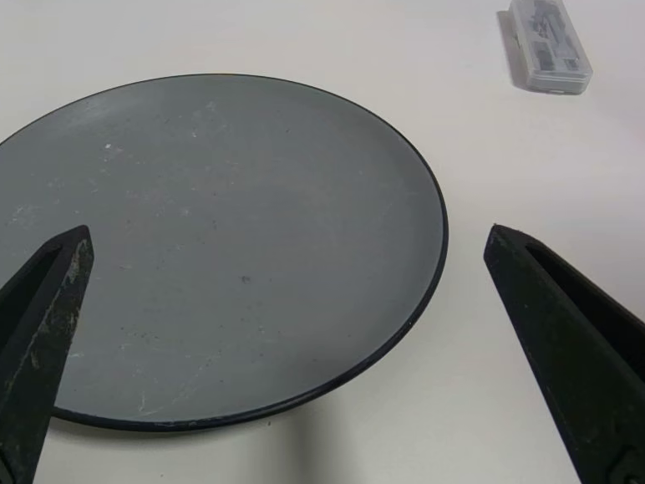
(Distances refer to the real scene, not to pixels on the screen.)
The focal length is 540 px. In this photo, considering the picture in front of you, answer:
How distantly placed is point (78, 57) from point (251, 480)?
33.7 centimetres

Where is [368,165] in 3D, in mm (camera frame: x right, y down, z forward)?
(21, -38, 276)

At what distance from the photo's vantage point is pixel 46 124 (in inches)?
10.74

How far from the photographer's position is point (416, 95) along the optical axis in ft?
1.164

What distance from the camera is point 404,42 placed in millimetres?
409

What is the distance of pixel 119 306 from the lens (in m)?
0.212

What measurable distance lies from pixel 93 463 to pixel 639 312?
0.725ft

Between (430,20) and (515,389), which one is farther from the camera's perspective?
(430,20)

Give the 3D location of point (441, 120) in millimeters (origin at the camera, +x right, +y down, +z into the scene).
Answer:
(69, -72, 336)

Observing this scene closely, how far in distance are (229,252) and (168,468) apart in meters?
0.095

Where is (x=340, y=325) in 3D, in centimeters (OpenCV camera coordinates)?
(0.6, 3.2, 21.1)

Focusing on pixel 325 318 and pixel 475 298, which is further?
pixel 475 298

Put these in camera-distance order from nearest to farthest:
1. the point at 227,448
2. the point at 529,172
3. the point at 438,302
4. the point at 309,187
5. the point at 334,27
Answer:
the point at 227,448 < the point at 438,302 < the point at 309,187 < the point at 529,172 < the point at 334,27

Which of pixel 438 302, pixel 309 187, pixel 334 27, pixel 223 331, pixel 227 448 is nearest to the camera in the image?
pixel 227 448

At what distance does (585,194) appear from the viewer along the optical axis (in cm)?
29.3

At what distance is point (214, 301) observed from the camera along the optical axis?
0.217m

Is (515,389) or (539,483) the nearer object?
(539,483)

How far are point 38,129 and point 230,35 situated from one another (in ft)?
0.620

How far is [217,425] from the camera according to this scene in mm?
172

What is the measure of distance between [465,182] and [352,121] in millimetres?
67

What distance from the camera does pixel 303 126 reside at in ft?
0.974

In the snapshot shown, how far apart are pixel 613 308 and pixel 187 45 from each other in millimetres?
371

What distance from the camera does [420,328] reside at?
0.738 ft
